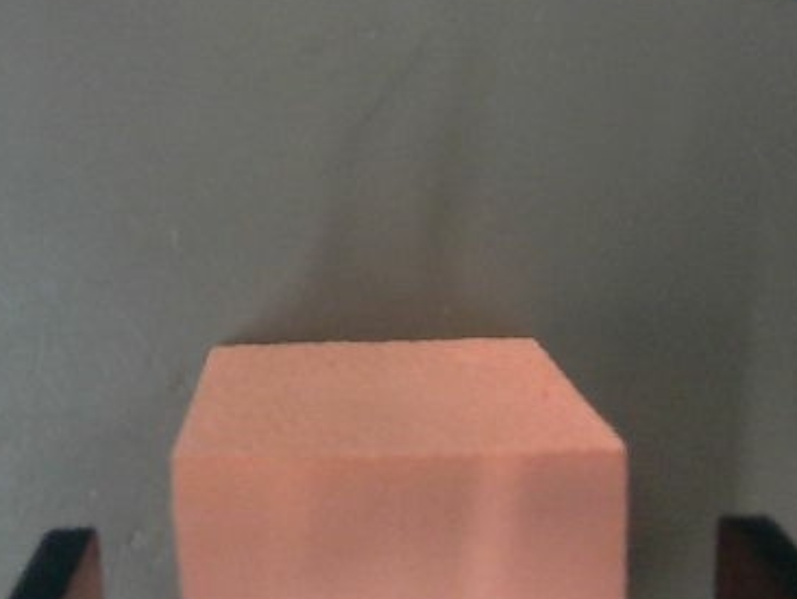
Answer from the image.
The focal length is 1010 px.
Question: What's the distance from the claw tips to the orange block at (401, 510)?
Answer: Approximately 32 millimeters.

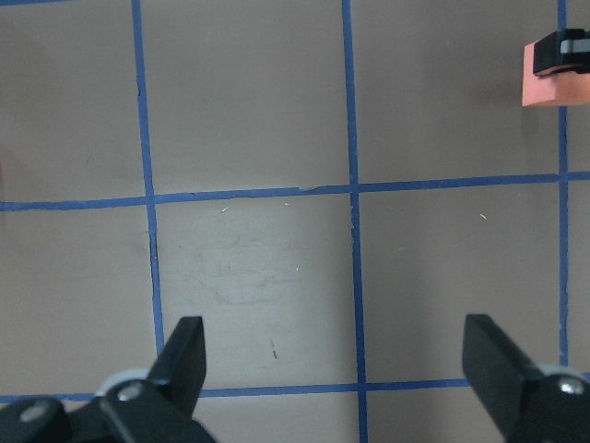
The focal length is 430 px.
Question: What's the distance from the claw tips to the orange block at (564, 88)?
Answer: Approximately 392 millimeters.

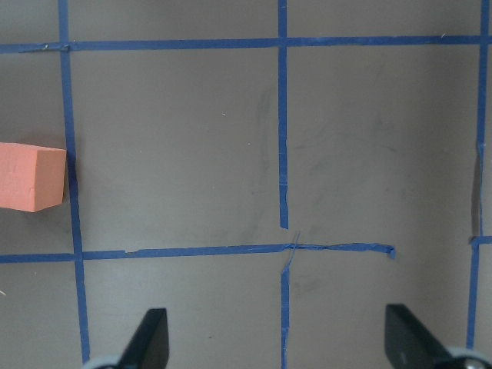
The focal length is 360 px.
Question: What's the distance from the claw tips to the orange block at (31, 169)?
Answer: Approximately 302 millimeters.

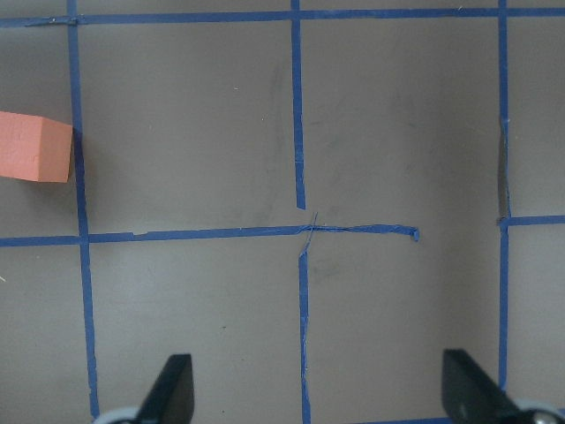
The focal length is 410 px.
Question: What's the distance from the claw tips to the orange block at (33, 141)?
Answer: Approximately 364 millimeters.

